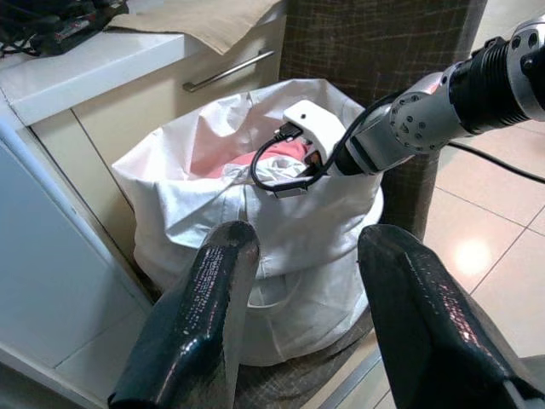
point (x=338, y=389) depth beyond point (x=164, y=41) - 27.3 cm.
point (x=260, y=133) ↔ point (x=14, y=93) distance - 35.7 cm.
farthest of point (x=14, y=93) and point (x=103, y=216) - Point (x=103, y=216).
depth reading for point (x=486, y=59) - 22.4 cm.
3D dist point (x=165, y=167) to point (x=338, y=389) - 64.5 cm.
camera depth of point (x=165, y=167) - 51.4 cm.
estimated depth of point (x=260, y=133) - 60.1 cm.
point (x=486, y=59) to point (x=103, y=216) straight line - 59.0 cm.
